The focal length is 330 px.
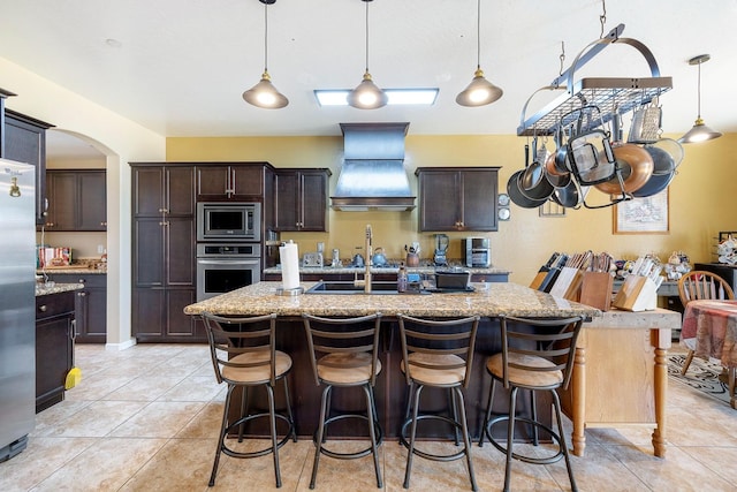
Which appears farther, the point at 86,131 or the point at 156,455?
the point at 86,131

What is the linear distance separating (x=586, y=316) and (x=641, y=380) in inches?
25.5

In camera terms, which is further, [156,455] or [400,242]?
[400,242]

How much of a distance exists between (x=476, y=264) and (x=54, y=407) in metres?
4.46

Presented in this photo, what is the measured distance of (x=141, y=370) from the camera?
340cm

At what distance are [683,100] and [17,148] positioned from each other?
6252 millimetres

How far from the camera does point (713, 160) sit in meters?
4.61

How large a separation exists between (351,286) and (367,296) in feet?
2.14

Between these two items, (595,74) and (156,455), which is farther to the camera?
(595,74)

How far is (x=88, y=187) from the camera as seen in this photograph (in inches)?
190

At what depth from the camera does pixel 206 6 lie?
2205 mm

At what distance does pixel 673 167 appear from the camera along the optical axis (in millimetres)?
1734

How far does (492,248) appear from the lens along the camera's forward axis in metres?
4.78

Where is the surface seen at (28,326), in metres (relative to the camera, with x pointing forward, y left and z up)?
(2.11, 2.17, -0.51)

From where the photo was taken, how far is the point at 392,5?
2.19 meters

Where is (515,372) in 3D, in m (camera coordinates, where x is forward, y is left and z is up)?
(1.82, -0.81, -0.70)

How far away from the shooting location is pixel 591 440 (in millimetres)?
2215

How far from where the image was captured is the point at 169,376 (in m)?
3.26

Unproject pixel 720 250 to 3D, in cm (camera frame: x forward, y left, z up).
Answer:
(433, -459, -6)

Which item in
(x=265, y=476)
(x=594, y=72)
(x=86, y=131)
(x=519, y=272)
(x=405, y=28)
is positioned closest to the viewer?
(x=265, y=476)

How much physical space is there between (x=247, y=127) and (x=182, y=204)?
1325 millimetres

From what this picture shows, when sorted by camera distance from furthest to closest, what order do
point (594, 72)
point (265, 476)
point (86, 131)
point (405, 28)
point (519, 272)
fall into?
1. point (519, 272)
2. point (86, 131)
3. point (594, 72)
4. point (405, 28)
5. point (265, 476)

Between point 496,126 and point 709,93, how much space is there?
6.84ft
